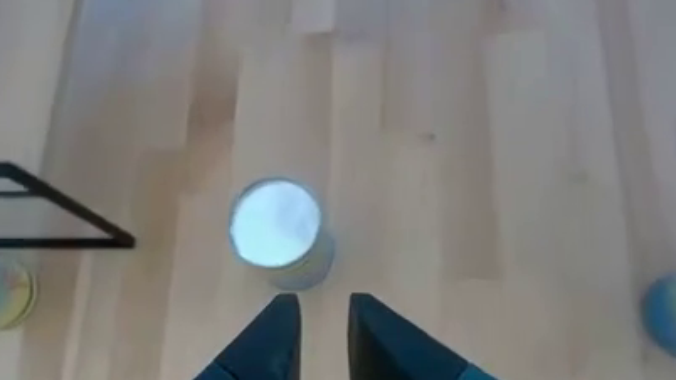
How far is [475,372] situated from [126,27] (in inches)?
23.49

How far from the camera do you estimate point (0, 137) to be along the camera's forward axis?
1.213 feet

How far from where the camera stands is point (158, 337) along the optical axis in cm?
45.6

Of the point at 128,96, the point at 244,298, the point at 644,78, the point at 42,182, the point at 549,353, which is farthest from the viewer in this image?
the point at 128,96

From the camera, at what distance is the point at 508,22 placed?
53.1 centimetres

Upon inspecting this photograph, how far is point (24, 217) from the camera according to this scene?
51.0cm

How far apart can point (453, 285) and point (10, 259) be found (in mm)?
394

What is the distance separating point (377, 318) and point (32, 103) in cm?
37.6

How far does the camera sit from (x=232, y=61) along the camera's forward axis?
0.549 m

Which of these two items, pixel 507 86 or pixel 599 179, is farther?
pixel 507 86

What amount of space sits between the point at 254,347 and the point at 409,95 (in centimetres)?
45.7

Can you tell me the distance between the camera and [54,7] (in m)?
0.407

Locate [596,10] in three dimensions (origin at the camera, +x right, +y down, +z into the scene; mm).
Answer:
(227, -159, 527)

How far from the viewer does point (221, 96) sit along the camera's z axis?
53.6cm

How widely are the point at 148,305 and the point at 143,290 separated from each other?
0.050 feet

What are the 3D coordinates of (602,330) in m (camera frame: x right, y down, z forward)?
(0.197, 0.107, 0.430)

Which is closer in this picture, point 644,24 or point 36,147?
point 36,147

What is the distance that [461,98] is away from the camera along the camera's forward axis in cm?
50.9

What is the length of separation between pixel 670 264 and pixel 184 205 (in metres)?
0.402

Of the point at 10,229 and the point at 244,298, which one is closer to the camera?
the point at 244,298

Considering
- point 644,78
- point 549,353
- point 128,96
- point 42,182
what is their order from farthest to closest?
point 128,96
point 644,78
point 549,353
point 42,182

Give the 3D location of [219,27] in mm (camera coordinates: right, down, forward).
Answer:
(-125, -168, 565)

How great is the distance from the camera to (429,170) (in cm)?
48.7
